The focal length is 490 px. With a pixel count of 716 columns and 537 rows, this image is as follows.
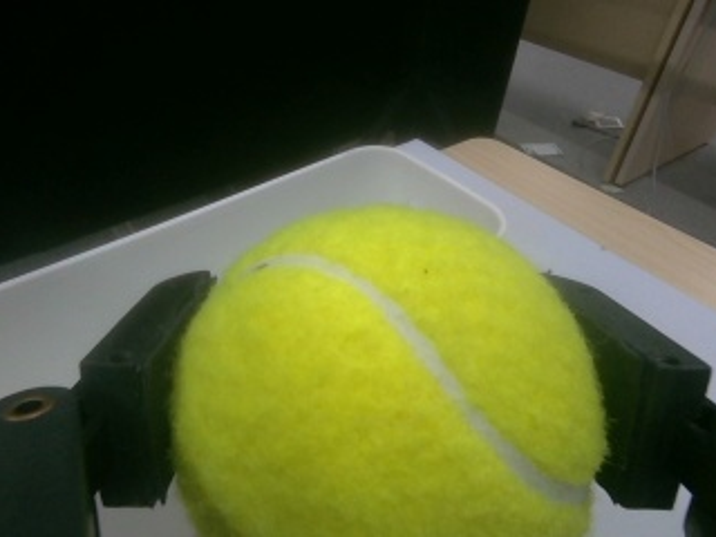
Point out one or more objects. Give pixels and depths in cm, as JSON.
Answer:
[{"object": "tray", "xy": [77, 303], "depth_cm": 20.1}]

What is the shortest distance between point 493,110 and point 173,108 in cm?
83.5

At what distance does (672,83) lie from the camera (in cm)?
140.3

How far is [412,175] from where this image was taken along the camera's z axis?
0.262 metres

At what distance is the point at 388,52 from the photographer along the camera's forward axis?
4.358 feet

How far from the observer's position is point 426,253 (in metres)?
0.053

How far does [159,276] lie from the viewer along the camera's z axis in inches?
8.68

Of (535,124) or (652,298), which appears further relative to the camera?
(535,124)

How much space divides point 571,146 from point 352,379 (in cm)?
200.2

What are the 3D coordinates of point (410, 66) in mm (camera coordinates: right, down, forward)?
(141, -553, 1336)

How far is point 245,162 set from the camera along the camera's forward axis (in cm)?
132.0

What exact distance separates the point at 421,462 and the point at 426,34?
137.6cm

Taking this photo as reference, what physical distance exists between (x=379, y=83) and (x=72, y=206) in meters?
0.874

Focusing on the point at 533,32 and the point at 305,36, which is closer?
the point at 305,36

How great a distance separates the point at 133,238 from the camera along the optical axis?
206mm

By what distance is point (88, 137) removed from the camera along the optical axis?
1033 mm

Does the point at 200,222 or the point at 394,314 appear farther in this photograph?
the point at 200,222

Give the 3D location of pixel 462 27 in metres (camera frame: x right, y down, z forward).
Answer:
(0.257, -0.599, 1.223)
